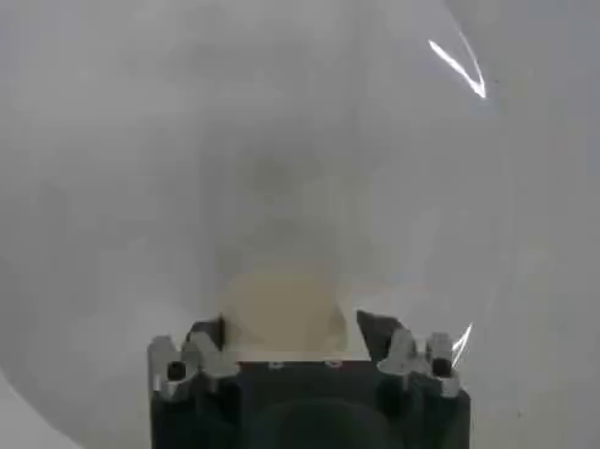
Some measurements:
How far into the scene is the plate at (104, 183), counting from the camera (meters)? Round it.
About 0.20 m.
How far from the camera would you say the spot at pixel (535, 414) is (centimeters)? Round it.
About 30 cm.
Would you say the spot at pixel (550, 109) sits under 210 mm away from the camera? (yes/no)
No.
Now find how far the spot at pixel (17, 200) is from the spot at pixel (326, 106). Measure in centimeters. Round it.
About 17 cm.
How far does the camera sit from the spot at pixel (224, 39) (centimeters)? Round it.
About 21 cm.
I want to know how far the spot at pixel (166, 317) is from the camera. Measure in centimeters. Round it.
About 21 cm.
